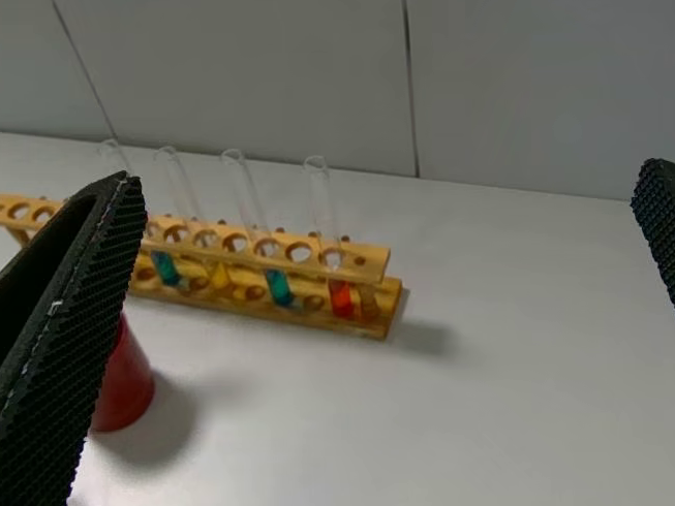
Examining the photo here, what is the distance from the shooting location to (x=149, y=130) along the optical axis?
82.7cm

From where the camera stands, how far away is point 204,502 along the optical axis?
525mm

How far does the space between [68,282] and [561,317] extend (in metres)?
0.553

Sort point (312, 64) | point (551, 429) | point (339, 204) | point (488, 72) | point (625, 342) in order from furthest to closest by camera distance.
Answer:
point (339, 204) > point (312, 64) > point (488, 72) > point (625, 342) > point (551, 429)

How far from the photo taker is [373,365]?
0.586 meters

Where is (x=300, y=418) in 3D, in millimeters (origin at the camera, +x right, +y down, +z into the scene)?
(-31, 135, 560)

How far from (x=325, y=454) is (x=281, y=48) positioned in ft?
1.279

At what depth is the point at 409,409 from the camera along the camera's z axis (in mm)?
553

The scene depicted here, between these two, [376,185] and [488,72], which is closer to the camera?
[488,72]

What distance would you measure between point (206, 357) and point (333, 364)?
0.117 m

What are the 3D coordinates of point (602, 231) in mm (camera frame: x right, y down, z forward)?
(257, -21, 654)

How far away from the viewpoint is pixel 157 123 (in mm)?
813

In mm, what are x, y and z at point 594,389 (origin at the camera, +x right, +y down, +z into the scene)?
(205, 109, 543)

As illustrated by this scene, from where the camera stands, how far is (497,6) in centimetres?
55.9

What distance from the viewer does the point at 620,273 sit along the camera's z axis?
61.6 centimetres

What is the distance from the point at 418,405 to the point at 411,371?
0.106 ft

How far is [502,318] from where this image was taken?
600 mm

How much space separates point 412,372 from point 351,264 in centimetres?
10.8

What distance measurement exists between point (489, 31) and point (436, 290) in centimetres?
23.8

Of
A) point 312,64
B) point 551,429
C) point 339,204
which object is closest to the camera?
point 551,429

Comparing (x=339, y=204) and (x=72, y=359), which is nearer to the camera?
(x=72, y=359)

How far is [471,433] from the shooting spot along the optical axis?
53.2cm

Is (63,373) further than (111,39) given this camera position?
No
